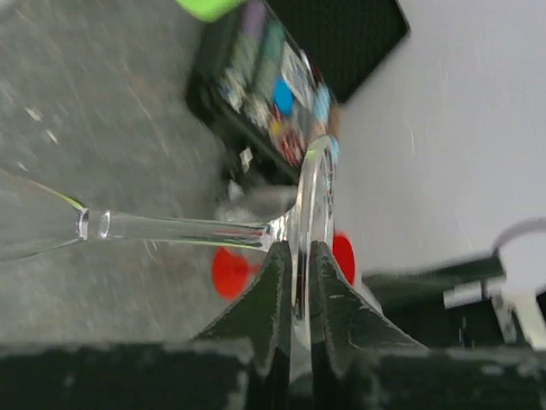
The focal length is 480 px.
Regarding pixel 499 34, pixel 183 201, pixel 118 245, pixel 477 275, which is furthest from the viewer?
pixel 499 34

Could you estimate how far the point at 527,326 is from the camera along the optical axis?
0.369 metres

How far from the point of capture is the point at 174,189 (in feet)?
1.945

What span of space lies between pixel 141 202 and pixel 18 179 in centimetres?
13.6

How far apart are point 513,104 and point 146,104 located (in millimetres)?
617

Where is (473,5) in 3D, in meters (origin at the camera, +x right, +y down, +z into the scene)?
(0.368, -0.366, 0.839)

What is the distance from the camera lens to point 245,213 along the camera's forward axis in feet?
2.069

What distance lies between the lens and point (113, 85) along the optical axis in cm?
53.0

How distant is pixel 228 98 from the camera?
61.0cm

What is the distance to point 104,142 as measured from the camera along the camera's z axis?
51.4cm

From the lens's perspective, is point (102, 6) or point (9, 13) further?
point (102, 6)

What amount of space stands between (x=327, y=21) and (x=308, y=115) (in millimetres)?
166

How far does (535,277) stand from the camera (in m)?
0.793

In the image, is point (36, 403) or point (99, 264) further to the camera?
point (99, 264)

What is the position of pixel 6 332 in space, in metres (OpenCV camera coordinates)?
(-0.217, 0.103, 0.415)

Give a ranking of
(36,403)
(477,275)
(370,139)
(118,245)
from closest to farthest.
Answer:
(36,403) → (477,275) → (118,245) → (370,139)

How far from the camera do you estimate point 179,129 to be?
0.608 meters

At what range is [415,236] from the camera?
0.906m

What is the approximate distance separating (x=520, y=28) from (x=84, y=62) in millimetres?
710

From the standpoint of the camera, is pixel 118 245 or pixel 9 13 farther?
pixel 118 245

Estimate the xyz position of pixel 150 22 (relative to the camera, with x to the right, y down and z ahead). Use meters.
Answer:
(-0.147, -0.220, 0.584)

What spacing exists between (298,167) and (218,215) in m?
0.162

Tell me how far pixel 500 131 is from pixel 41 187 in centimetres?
72.3
